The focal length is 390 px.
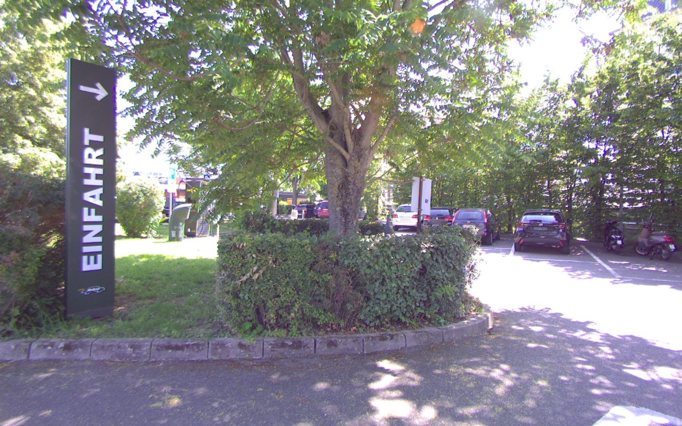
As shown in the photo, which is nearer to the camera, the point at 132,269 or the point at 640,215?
the point at 132,269

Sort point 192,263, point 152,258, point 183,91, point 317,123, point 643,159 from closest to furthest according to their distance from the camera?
1. point 183,91
2. point 317,123
3. point 192,263
4. point 152,258
5. point 643,159

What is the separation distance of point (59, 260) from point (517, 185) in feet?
62.3

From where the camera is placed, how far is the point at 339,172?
6.49 m

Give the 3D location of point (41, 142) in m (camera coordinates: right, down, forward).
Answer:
(-11.32, -2.56, 14.46)

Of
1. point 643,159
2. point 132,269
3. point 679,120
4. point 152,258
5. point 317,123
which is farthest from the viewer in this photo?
point 643,159

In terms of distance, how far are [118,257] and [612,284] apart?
34.6ft

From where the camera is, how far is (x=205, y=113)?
413cm

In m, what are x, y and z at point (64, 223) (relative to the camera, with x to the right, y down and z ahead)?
(-3.06, 0.11, 4.26)

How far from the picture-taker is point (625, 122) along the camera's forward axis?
1296 cm

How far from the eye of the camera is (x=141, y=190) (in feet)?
45.3

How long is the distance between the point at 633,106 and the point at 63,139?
1846 cm

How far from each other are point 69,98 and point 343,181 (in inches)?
151

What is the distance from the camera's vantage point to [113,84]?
4.55 meters

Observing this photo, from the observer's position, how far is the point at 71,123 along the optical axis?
4.28m

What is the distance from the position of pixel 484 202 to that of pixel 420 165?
14937 mm

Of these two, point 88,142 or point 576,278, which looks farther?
point 576,278

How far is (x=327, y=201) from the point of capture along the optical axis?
665 centimetres

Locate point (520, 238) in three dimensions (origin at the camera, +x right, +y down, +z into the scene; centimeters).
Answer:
(634, 86, 1410)

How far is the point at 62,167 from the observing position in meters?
4.27

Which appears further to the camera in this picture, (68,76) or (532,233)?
(532,233)

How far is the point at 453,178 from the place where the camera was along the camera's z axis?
2316 cm

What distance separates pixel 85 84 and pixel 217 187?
391 cm
